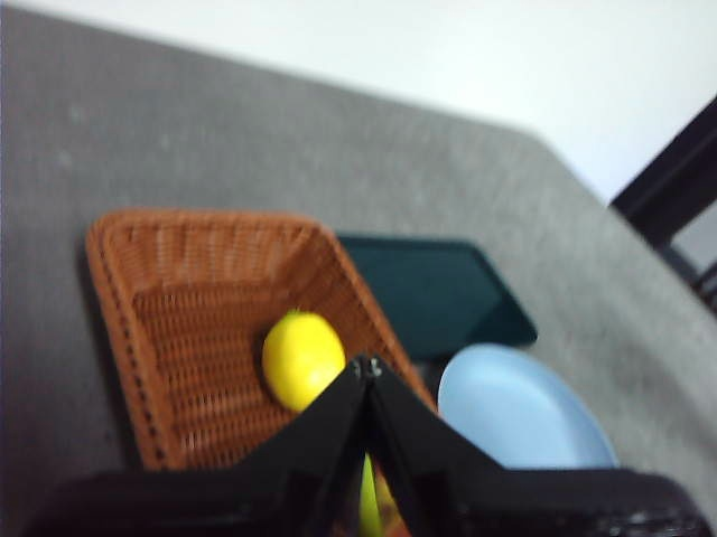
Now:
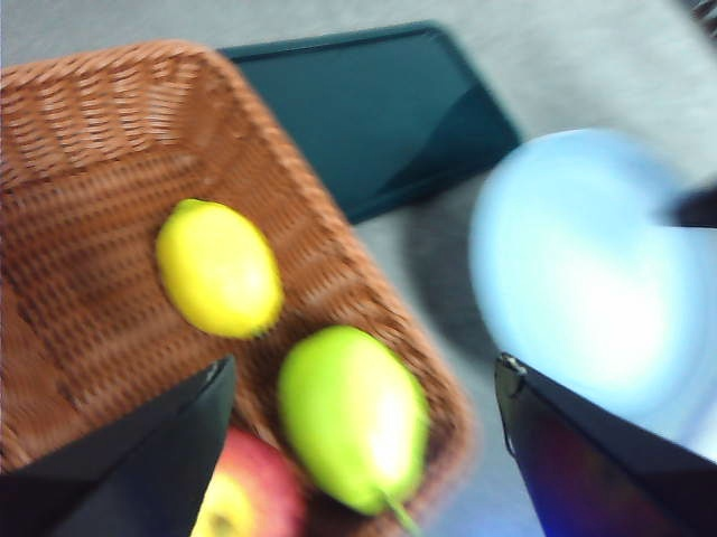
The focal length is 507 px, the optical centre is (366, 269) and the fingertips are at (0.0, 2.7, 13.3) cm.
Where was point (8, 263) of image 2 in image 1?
[157, 334]
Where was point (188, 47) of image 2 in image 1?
[308, 223]
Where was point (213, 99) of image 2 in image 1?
[317, 256]
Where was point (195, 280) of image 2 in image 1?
[295, 360]
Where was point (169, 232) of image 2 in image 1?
[281, 328]
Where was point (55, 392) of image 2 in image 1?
[170, 429]
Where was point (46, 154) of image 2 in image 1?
[198, 272]
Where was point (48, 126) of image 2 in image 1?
[206, 255]
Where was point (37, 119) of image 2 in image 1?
[202, 248]
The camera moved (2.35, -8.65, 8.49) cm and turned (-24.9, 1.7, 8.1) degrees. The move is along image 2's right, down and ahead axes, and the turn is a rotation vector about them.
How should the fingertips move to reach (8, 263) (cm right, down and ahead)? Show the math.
Same point in image 1: (157, 334)
Lens distortion: small
Corrected for the turn = (157, 334) rotated by (24.9, -1.7, -8.1) degrees = (129, 141)
Shift in y = 141 - 263 = -122 px
Pixels from centre = 141 - 269 = -128 px
Depth = (focal length * move down - pixels from centre * move ahead) / shift = (507 * (-8.65) - (-128) * 8.49) / (-122) = (-4385.55 - (-1086.72)) / (-122) = -3298.83 / (-122) = 27.0 cm
Right of the camera = (x - centre x) * depth / focal length = (8 - 366) * 27.0 / 507 = -19.1 cm
Down from the camera = (y - centre y) * depth / focal length = (263 - 269) * 27.0 / 507 = -0.3 cm
From the fingertips = (right, down, depth) - fingertips = (-19.1, -0.3, 27.0) - (0.0, 2.7, 13.3) = (-19.1, -3.0, 13.7) cm
Between the fingers? no
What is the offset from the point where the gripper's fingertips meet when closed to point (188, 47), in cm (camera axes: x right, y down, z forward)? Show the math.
Same point in image 1: (308, 223)
Lens distortion: small
Corrected for the turn = (308, 223) rotated by (24.9, -1.7, -8.1) degrees = (259, -13)
Shift in x = 259 - 188 = 71 px
Pixels from centre = 259 - 366 = -107 px
Depth = (focal length * move right - pixels from centre * move ahead) / shift = (507 * 2.35 - (-107) * 8.49) / 71 = (1191.45 - (-908.43)) / 71 = 2099.88 / 71 = 29.6 cm
Right of the camera = (x - centre x) * depth / focal length = (188 - 366) * 29.6 / 507 = -10.4 cm
Down from the camera = (y - centre y) * depth / focal length = (47 - 269) * 29.6 / 507 = -13.0 cm
From the fingertips = (right, down, depth) - fingertips = (-10.4, -13.0, 29.6) - (0.0, 2.7, 13.3) = (-10.4, -15.7, 16.3) cm
Between the fingers? no
